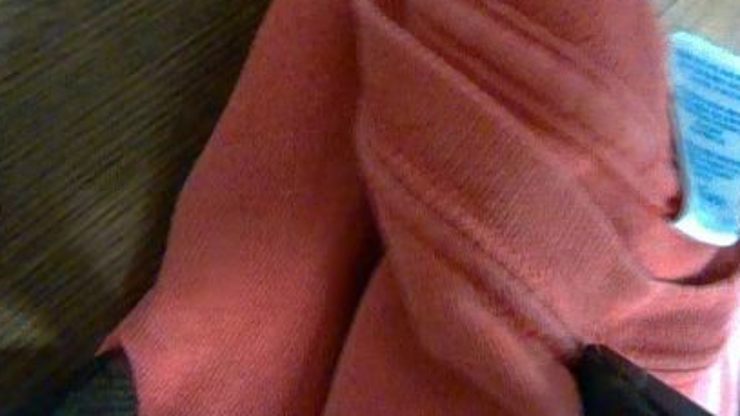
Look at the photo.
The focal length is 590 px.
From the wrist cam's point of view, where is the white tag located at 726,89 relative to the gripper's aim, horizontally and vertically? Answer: right: 2.9 inches and up: 1.4 inches
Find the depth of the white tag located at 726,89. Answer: 4.5 inches
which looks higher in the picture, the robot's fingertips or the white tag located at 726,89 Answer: the white tag located at 726,89
